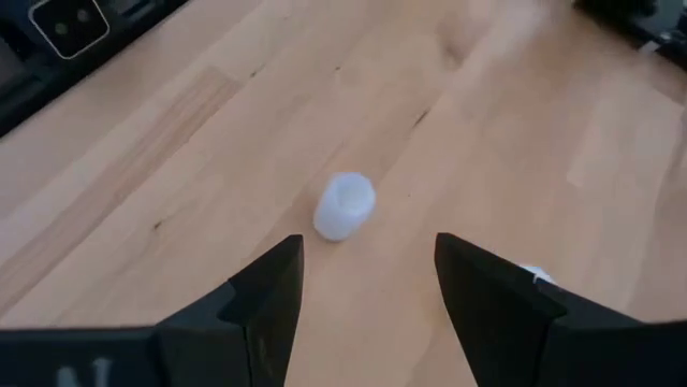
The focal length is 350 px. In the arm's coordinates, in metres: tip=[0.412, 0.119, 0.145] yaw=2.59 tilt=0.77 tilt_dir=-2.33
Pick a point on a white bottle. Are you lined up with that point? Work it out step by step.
White bottle: at (345, 206)
Where the gripper would land if it went straight down: (315, 297)
Gap right in the picture ≈ 0.008 m
Gap up in the picture ≈ 0.047 m
Picture right, in the arm's axes = (cos(yaw), sin(yaw)) = (cos(2.59), sin(2.59)) = (-0.852, 0.524)
Picture up, in the arm's axes = (-sin(yaw), cos(yaw)) = (-0.524, -0.852)
Move = gap right · picture right + gap up · picture up = 0.008 · (-0.852, 0.524) + 0.047 · (-0.524, -0.852) = (-0.031, -0.036) m
New position = tip + move = (0.412, 0.119) + (-0.031, -0.036) = (0.381, 0.083) m
Length of the move = √((-0.031)² + (-0.036)²) = 0.048 m
Lined up (within 0.02 m)? 0.048 ≥ 0.02, so no
